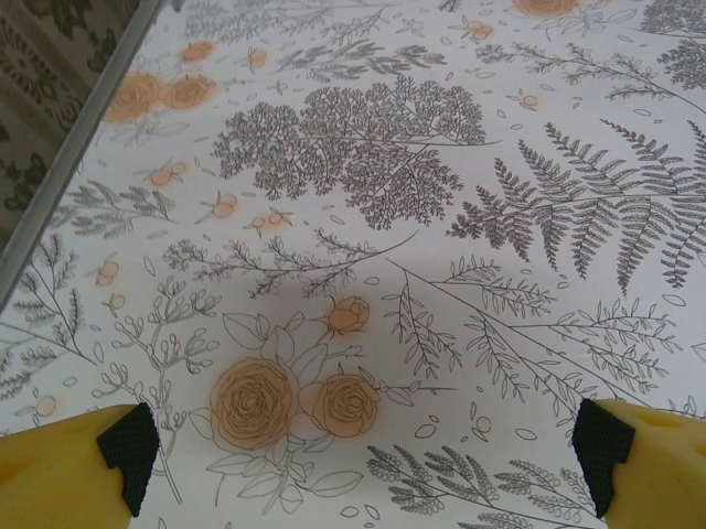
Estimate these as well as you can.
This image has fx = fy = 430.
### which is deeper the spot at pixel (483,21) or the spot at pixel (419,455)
spot at pixel (483,21)

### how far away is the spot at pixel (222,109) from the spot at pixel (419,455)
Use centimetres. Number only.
22.7

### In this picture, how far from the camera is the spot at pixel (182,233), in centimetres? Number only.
23.0

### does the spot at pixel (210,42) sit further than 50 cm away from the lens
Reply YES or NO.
NO.

